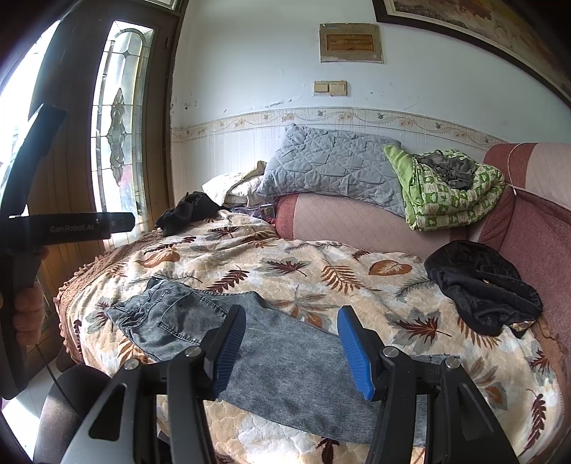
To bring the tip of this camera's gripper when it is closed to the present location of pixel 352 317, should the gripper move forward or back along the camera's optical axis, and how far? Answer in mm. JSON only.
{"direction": "back", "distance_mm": 19}

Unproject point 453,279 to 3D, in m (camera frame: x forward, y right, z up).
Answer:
(0.457, 0.432, -0.072)

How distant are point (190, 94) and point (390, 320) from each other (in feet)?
5.525

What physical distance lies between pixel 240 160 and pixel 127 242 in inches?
33.87

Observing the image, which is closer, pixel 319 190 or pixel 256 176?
pixel 319 190

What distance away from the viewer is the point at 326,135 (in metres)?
0.887

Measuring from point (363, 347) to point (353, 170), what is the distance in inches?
30.76

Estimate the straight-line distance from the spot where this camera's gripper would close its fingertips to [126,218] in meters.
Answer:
0.171

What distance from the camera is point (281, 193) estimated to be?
89.9 centimetres

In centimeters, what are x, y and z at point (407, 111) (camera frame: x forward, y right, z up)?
(79.2, 57.4, 68.2)

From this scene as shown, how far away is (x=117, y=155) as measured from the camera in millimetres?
873

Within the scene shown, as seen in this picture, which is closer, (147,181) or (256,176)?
(256,176)

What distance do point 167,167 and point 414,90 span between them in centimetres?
155.2

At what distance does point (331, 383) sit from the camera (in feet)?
0.873

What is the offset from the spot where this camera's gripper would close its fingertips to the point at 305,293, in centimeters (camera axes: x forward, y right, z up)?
(38.7, 3.7, -6.2)

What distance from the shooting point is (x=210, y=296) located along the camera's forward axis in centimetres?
45.0

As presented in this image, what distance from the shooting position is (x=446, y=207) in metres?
0.579

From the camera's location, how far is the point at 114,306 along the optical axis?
34.1cm

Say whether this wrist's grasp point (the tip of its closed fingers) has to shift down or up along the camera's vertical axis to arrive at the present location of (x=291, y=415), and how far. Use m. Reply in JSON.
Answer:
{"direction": "down", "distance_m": 0.166}

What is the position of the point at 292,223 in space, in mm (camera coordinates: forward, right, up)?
(883, 11, 113)

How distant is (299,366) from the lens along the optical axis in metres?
0.299

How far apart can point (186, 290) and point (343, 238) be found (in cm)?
59.2

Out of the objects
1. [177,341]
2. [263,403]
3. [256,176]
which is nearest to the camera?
[263,403]

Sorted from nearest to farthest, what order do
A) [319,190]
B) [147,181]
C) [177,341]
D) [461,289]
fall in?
[177,341] < [461,289] < [319,190] < [147,181]

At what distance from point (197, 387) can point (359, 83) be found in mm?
1231

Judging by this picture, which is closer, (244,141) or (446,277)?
(446,277)

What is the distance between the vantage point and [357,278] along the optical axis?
57.7 cm
